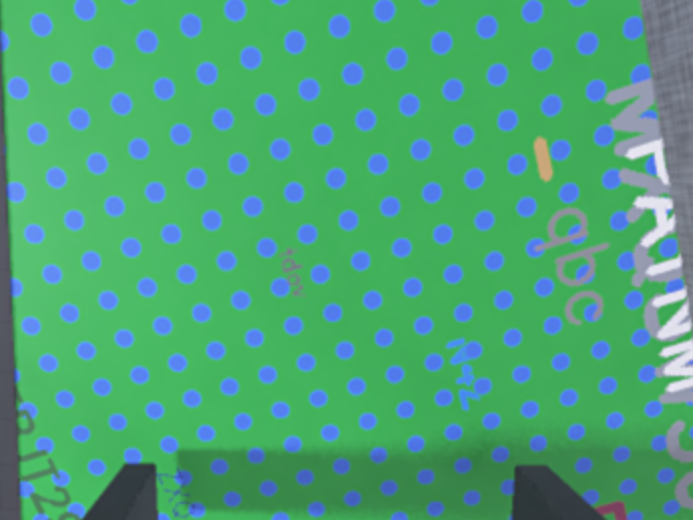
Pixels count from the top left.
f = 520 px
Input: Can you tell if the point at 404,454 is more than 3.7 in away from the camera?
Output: Yep.
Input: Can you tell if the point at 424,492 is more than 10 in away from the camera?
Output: Nope.
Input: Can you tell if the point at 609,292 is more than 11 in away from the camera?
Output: Nope.
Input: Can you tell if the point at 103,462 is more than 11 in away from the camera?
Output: Nope.
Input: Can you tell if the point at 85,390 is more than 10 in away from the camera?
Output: Nope.
